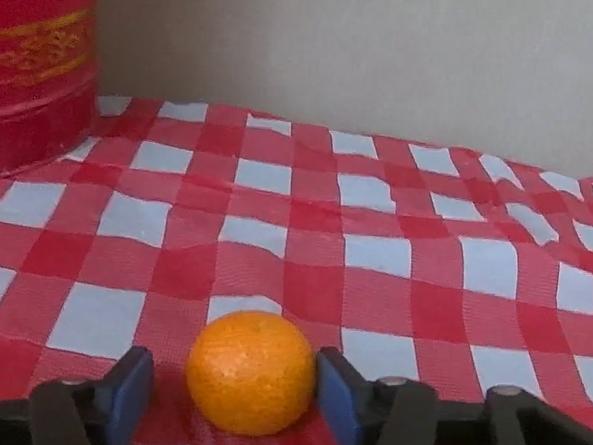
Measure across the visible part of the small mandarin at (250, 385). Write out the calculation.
Physical span ≈ 3.7 cm
Endpoints: (250, 311), (250, 435)
Apparent span = 435 − 311 = 124 px
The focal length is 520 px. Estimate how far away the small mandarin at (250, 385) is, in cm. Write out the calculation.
Distance from the camera = focal length × physical span ÷ apparent span = 520 × 3.7 ÷ 124 = 15.5 cm
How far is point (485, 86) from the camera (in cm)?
33.8
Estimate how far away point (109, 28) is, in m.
0.34
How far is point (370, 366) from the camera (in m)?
0.18
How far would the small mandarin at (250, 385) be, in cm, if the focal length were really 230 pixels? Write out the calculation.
Distance from the camera = focal length × physical span ÷ apparent span = 230 × 3.7 ÷ 124 = 6.9 cm
